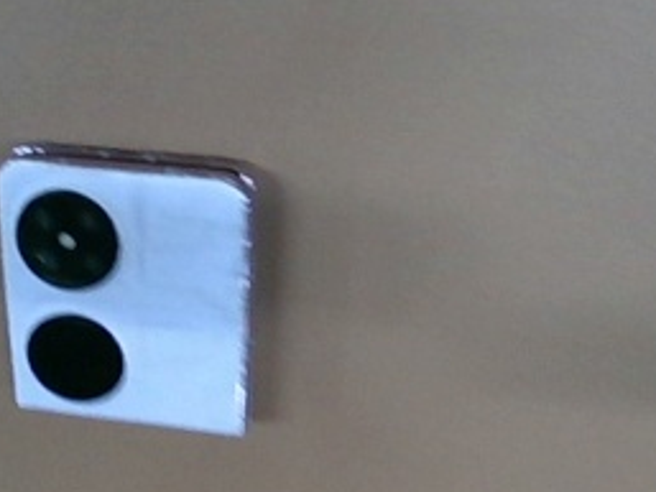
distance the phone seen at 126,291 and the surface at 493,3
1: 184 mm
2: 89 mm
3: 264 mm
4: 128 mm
4
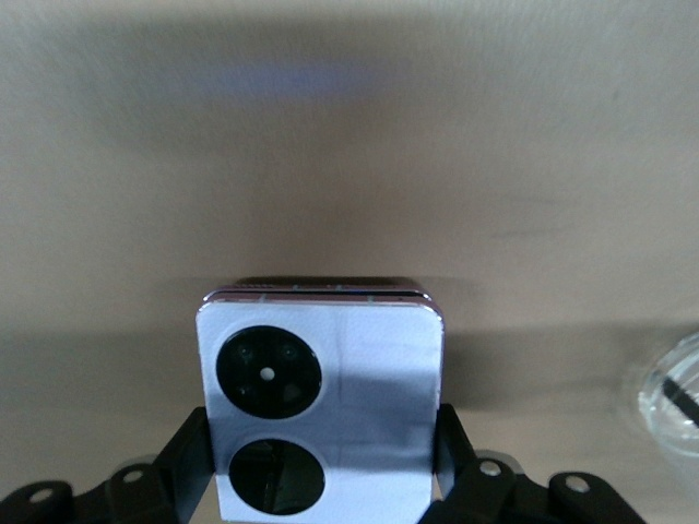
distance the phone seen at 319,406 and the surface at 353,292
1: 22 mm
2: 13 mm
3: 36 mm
3
